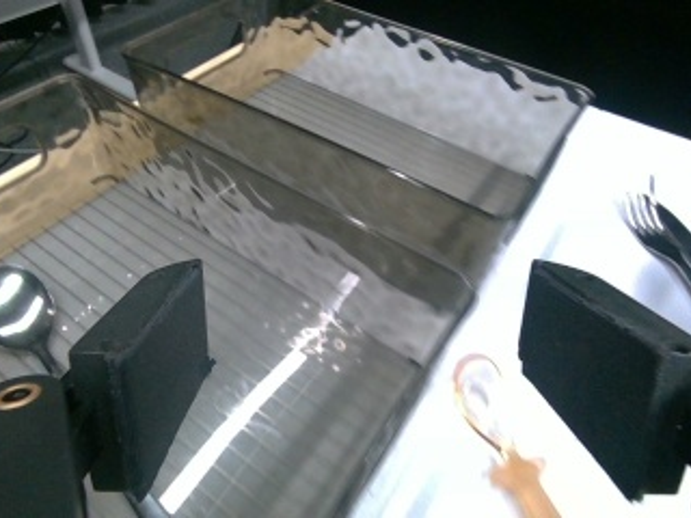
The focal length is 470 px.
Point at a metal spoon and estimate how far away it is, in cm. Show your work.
Position in the image: (9, 303)
Edge pixels: (4, 347), (41, 283)
Apparent size = sqrt((41 - 4)**2 + (347 - 283)**2) = 74 px
Real size ~ 3.6 cm
Depth = focal length * real size / apparent size = 470 * 3.6 / 74 = 22.9 cm
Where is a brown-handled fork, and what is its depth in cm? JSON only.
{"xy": [670, 244], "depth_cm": 30.6}
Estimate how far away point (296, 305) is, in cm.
26.5
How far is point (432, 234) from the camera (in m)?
0.23
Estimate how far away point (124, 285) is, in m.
0.27
